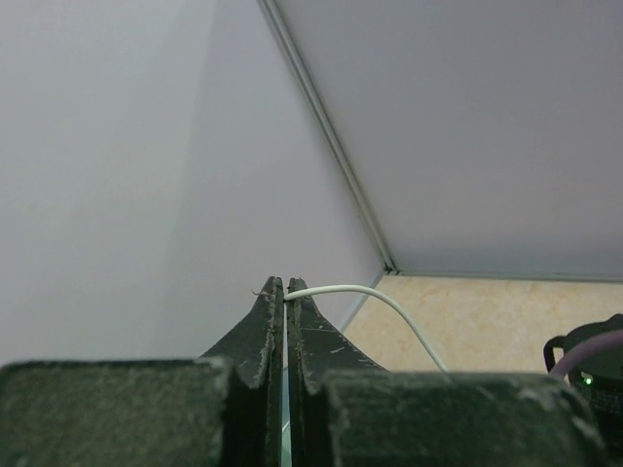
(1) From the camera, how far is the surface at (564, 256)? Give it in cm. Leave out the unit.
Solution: 92.5
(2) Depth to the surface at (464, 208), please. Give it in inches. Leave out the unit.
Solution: 39.1
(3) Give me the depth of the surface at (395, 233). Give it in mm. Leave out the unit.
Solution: 1159
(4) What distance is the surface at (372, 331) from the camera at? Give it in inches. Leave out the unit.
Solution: 39.8
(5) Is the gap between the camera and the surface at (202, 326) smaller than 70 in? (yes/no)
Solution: yes
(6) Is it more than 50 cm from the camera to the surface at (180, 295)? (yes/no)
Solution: yes
